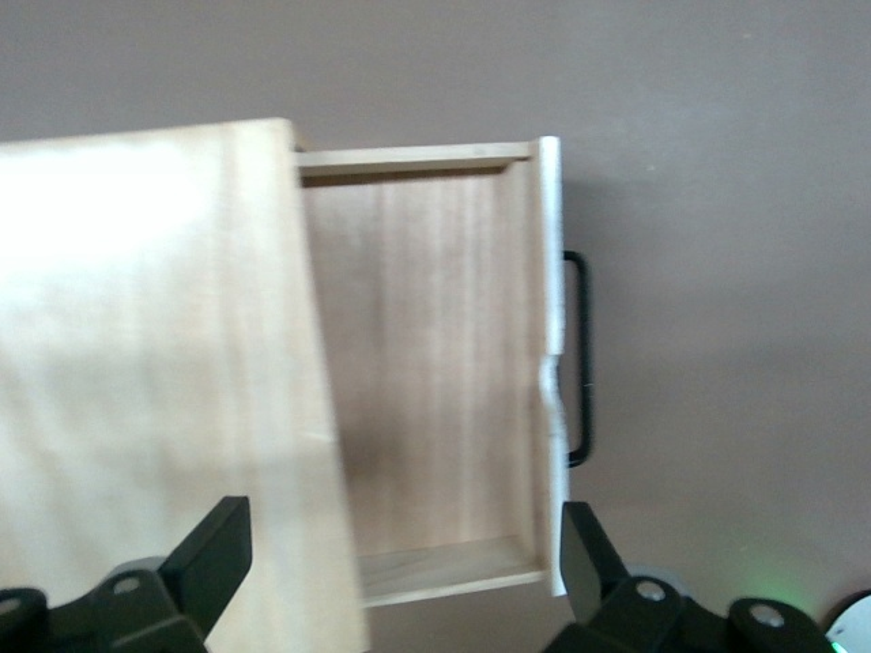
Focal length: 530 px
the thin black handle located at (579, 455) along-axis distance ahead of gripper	38.2 centimeters
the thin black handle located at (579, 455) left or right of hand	right
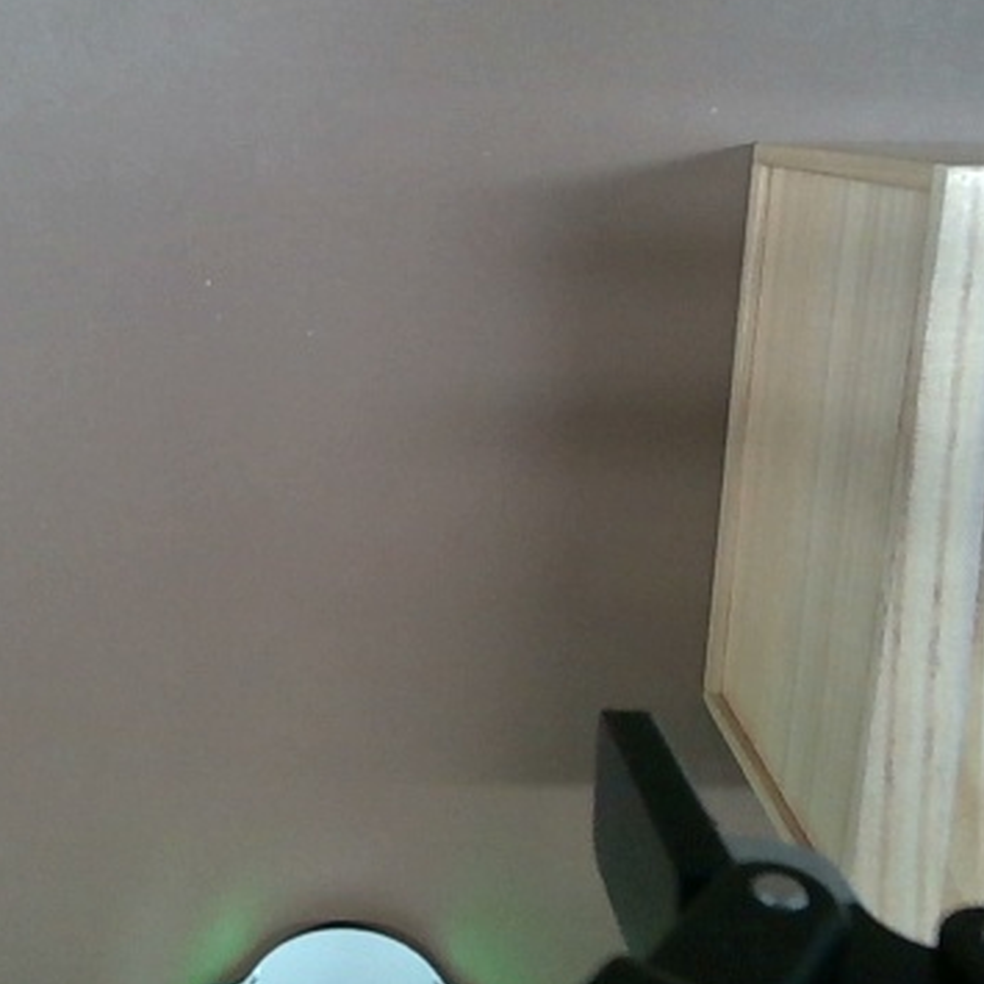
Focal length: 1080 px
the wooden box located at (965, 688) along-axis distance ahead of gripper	27.1 centimeters
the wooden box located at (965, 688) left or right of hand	right
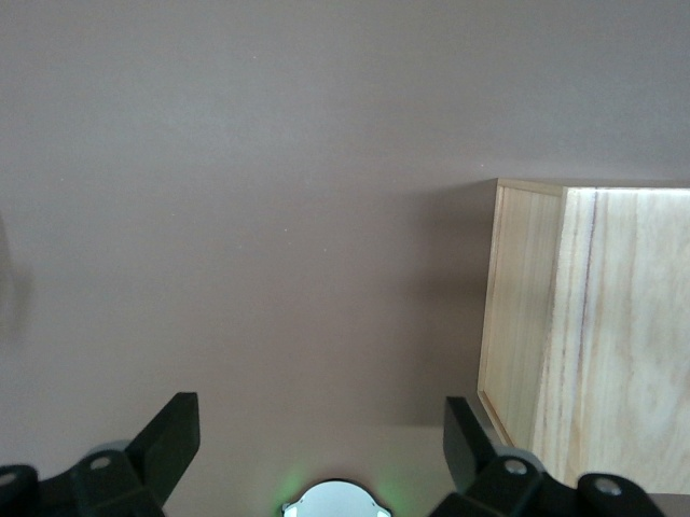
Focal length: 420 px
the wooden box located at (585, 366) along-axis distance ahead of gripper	26.8 centimeters
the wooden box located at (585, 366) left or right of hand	right
